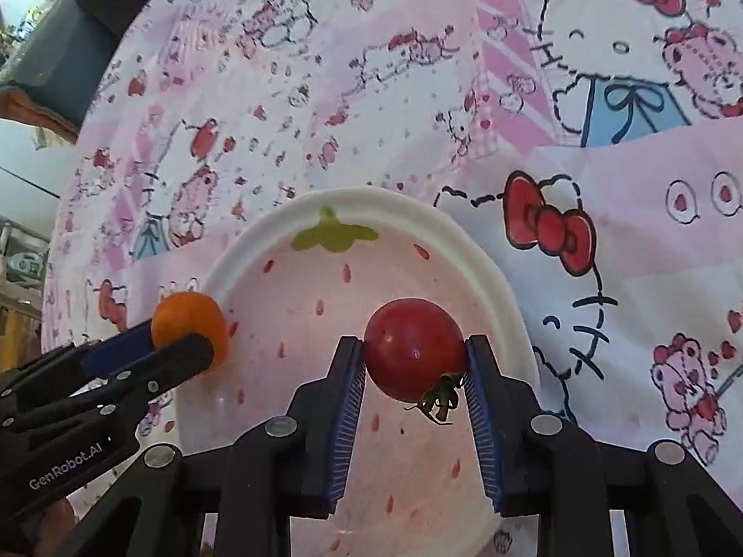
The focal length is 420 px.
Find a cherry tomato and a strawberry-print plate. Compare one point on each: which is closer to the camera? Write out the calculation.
Cherry tomato: at (413, 358), depth ≈ 11.0 cm
Strawberry-print plate: at (362, 207), depth ≈ 19.8 cm
Compare the depths: 11.0 < 19.8
Closer to the camera: cherry tomato
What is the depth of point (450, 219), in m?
0.173
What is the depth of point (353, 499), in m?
0.171
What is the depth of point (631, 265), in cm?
14.3
